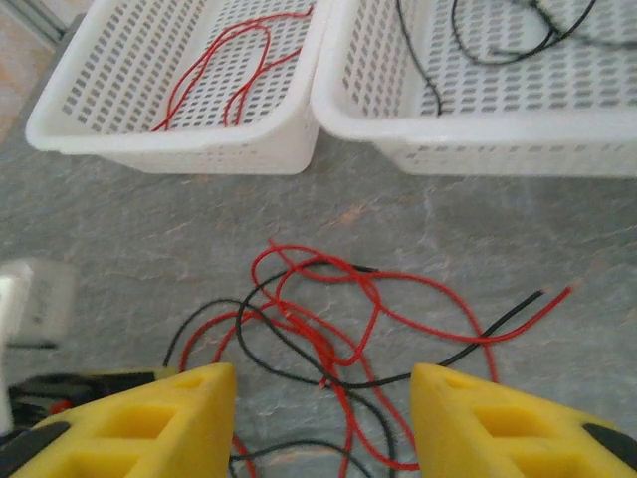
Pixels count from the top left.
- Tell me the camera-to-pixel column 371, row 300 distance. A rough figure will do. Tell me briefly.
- Roughly 28 centimetres from the viewpoint.
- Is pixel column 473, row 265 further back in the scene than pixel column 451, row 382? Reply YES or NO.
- YES
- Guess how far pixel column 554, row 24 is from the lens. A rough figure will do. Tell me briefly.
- 31 centimetres or so.
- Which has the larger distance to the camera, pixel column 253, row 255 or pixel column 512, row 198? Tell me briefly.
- Pixel column 253, row 255 is more distant.
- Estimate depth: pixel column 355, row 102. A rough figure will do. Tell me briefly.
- I'd estimate 26 centimetres.
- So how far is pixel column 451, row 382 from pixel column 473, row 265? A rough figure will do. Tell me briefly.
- About 20 centimetres apart.
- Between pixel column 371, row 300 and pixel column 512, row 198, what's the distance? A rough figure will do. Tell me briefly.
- That's roughly 12 centimetres.
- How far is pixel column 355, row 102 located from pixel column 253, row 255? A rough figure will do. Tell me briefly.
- I get 15 centimetres.
